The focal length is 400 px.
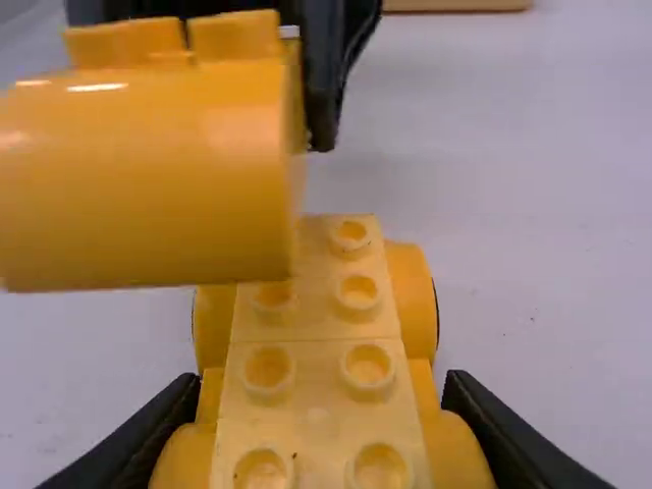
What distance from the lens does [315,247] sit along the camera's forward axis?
8.9 centimetres

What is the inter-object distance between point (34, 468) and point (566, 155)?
229 millimetres

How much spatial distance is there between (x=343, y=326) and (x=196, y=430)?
3.1 centimetres

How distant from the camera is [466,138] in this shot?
202 mm

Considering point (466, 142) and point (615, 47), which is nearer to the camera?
point (466, 142)

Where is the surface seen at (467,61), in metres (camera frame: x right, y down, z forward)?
(0.097, -0.130, 0.274)

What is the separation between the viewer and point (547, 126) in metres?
0.208

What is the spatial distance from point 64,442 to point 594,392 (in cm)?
13.9

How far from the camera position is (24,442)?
0.100m

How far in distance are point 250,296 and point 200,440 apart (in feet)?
0.087

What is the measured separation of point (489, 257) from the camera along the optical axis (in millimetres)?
143

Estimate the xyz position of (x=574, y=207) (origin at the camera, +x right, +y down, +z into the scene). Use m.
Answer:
(0.101, -0.017, 0.162)

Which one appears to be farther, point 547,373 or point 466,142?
point 466,142

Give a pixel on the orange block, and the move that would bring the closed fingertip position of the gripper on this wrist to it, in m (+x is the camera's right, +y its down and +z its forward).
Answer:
[148,179], offset (-0.019, -0.042, -0.055)

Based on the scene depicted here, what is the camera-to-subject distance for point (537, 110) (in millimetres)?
222

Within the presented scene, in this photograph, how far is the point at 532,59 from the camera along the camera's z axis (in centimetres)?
27.5

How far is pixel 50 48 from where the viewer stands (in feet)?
1.013

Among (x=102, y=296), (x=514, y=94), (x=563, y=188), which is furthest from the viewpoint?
(x=514, y=94)
